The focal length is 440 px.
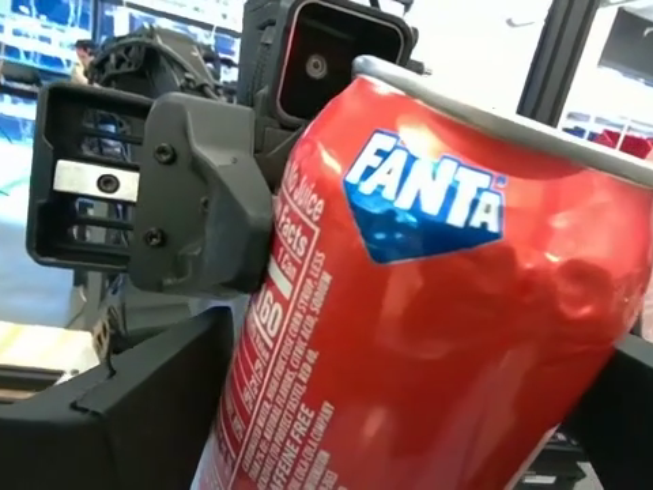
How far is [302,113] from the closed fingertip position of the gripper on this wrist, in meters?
0.103

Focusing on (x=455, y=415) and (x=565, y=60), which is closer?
(x=455, y=415)

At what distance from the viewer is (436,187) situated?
0.064 m

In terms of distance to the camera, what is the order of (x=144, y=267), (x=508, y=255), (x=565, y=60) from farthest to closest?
1. (x=565, y=60)
2. (x=144, y=267)
3. (x=508, y=255)

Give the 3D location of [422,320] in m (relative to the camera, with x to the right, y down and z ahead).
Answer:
(0.015, 0.012, 0.067)

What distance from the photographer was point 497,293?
0.212 ft

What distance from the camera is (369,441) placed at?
2.93 inches

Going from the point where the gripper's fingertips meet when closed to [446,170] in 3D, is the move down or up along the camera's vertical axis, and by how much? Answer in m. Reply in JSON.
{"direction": "up", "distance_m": 0.031}

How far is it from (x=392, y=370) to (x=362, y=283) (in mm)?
16

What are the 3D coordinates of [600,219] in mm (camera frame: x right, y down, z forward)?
(42, -4, 66)

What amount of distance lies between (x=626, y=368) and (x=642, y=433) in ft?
0.035

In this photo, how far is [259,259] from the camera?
3.26 inches

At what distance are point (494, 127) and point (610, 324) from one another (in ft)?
0.114

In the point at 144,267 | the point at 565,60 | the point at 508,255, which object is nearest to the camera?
the point at 508,255

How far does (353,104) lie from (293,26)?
112mm

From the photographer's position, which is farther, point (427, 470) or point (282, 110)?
point (282, 110)

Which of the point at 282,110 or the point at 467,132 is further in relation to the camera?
the point at 282,110

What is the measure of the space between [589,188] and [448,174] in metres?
0.023

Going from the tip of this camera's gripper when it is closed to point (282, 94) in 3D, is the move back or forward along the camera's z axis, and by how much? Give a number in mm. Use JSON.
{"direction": "forward", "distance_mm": 65}

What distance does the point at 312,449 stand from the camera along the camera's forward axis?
0.252 ft

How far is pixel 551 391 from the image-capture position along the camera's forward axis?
70 mm

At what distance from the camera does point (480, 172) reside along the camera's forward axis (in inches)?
2.56

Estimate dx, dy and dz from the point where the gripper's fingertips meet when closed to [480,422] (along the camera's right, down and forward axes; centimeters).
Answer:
(1.1, 1.0, -3.7)

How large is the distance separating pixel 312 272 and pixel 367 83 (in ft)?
0.104

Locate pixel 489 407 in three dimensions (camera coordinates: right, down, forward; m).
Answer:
(0.027, 0.027, 0.071)

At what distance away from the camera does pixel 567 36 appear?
0.513m

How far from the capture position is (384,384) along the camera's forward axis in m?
0.071
